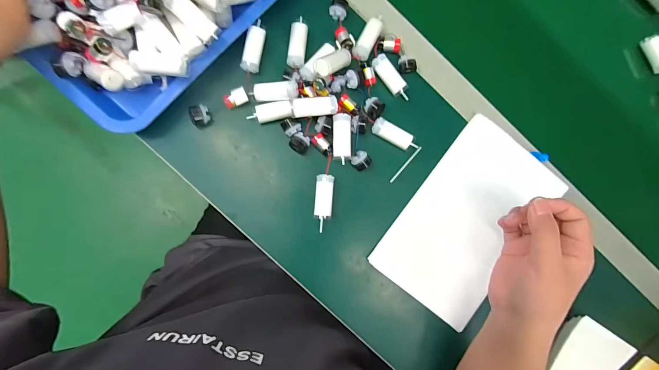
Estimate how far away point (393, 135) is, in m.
0.380
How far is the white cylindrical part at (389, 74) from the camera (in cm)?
38.5
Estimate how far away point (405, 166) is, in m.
0.387
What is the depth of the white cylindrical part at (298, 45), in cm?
37.9
